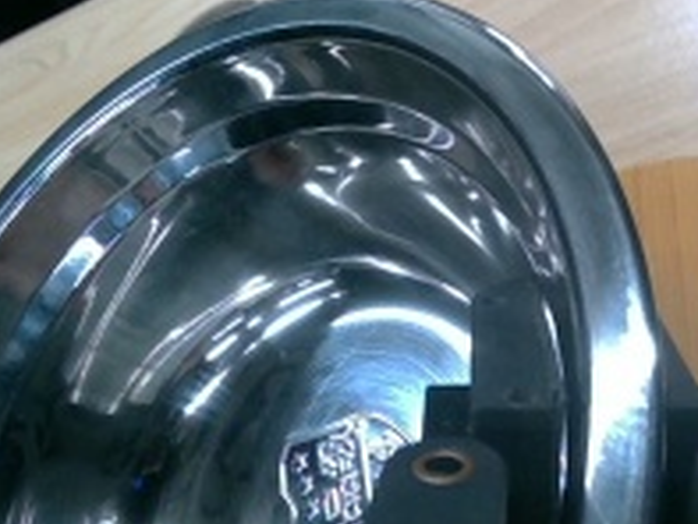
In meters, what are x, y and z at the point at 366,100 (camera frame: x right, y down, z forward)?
(0.004, -0.028, 0.135)

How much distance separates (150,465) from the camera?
166 millimetres

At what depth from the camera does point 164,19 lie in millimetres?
345

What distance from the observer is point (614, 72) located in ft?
0.596

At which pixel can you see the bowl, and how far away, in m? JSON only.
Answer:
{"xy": [271, 355], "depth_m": 0.165}

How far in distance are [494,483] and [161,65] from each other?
112mm

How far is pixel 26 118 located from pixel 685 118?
29.0cm

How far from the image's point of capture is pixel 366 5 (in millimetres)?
119

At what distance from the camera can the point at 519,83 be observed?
0.094m

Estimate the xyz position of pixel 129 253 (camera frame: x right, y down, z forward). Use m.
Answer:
(-0.045, -0.002, 0.175)

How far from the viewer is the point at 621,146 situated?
0.167 metres

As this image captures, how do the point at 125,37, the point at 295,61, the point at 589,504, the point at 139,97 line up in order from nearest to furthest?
the point at 589,504
the point at 295,61
the point at 139,97
the point at 125,37

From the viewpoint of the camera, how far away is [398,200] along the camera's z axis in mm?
144

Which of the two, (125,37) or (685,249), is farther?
(125,37)

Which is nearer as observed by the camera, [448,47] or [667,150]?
[448,47]

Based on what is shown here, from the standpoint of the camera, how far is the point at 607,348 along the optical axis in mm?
73

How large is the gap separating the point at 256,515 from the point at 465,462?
8.3cm
